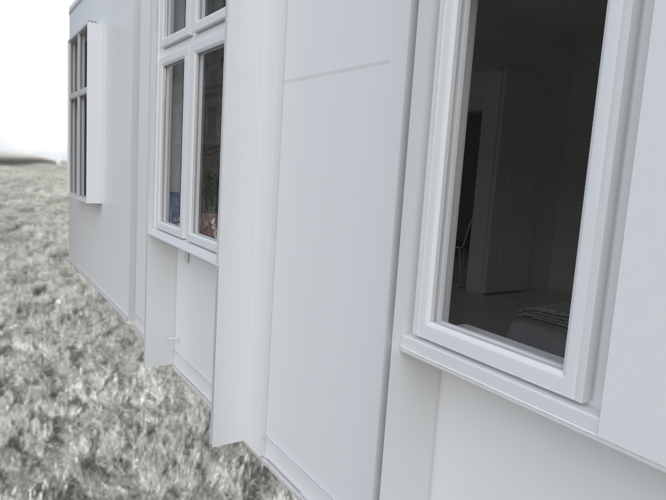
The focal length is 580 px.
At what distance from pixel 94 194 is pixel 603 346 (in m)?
4.84

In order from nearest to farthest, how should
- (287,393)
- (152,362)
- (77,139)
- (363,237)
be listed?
(363,237) < (287,393) < (152,362) < (77,139)

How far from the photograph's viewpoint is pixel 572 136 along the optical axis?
6477mm

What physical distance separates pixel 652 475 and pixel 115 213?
4.38m

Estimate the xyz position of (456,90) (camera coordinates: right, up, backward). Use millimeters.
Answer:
(283, 362, -1325)

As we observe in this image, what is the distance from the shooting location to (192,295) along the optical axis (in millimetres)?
3173

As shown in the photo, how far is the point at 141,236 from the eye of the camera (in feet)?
13.2

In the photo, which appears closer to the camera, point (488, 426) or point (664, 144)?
point (664, 144)

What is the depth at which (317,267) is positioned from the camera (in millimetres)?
2053

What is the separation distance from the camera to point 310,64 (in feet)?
6.79

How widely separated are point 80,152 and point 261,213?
12.5 ft

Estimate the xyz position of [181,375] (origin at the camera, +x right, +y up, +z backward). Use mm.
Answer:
(-864, -731, -3295)

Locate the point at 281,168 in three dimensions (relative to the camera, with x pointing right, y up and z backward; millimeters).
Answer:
(-201, 310, -2265)

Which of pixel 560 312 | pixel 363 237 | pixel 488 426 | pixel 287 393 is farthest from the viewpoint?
pixel 560 312

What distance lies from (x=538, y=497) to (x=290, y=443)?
3.85 ft

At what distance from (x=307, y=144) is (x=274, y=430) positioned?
1.17m

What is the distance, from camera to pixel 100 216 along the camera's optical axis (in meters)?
5.19

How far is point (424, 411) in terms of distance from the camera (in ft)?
5.00

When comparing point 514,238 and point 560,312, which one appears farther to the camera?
point 514,238

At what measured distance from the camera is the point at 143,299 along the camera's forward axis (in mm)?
4023

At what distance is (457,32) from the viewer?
1290mm

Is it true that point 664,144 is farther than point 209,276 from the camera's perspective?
No

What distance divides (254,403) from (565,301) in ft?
15.1
